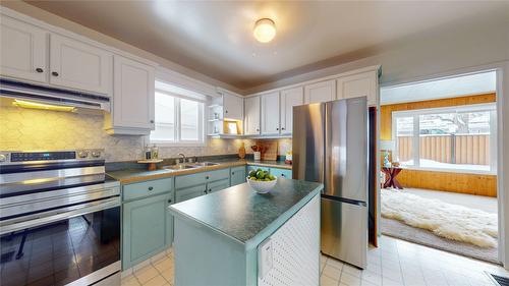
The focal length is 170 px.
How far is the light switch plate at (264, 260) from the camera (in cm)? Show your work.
Endpoints: (264, 240), (264, 277)
Real size ≈ 15.9 cm
Size in the image = 277 − 240 = 37 px
Depth = focal length × real size ÷ size in the image = 170 × 15.9 ÷ 37 = 73.1 cm
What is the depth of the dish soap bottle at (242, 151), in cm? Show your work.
Endpoints: (242, 142), (241, 159)
Real size ≈ 36.4 cm
Size in the image = √((242 − 241)² + (159 − 142)²) = 17 px
Depth = focal length × real size ÷ size in the image = 170 × 36.4 ÷ 17 = 364.0 cm
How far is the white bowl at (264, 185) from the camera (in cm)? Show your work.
Endpoints: (247, 182), (276, 182)
Real size ≈ 20.7 cm
Size in the image = 276 − 247 = 29 px
Depth = focal length × real size ÷ size in the image = 170 × 20.7 ÷ 29 = 121.3 cm
